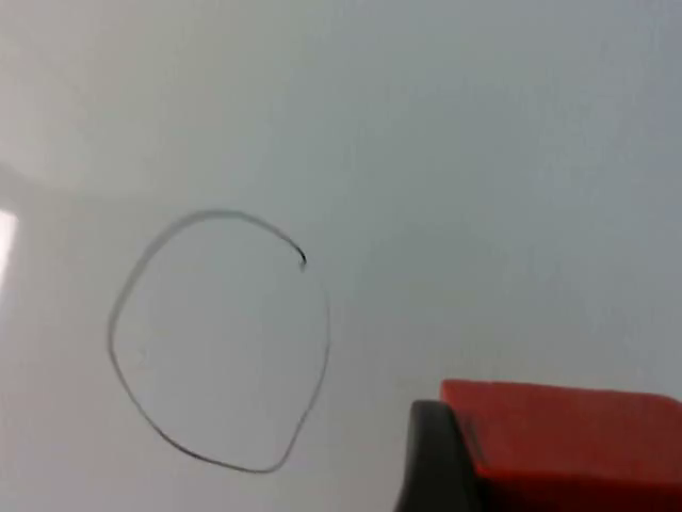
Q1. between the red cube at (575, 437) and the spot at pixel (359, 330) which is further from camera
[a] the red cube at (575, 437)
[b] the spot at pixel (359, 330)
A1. [b] the spot at pixel (359, 330)

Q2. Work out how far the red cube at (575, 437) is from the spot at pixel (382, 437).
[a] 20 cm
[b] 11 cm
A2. [a] 20 cm

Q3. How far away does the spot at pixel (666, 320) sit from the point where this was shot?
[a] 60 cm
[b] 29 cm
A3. [b] 29 cm

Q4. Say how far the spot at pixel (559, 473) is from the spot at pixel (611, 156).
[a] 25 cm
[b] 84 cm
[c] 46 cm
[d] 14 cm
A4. [a] 25 cm

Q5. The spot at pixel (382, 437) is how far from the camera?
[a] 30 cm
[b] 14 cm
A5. [a] 30 cm

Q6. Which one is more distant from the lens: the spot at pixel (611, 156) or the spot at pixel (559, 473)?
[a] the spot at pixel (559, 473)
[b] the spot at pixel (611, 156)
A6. [b] the spot at pixel (611, 156)

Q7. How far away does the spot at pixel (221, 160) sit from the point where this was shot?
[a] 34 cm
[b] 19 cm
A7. [a] 34 cm

